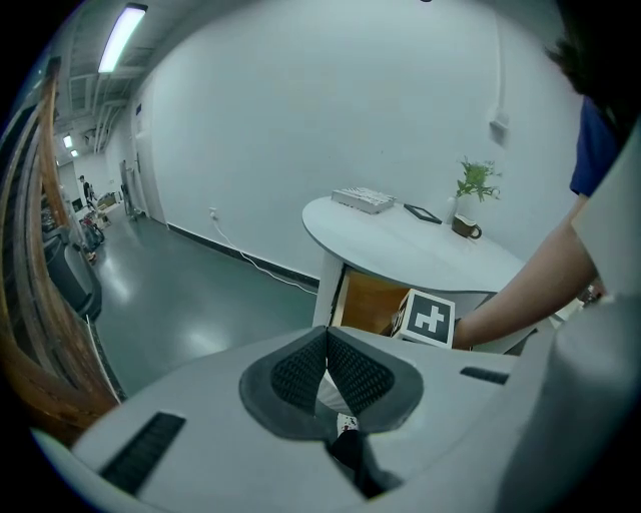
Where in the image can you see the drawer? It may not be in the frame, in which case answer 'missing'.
(368, 300)
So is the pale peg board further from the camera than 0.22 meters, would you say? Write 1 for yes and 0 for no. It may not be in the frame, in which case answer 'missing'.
missing
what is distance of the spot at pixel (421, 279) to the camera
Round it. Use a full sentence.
The estimated depth of the spot at pixel (421, 279) from the camera is 0.23 meters.
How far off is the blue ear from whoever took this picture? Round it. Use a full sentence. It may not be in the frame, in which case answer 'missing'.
missing
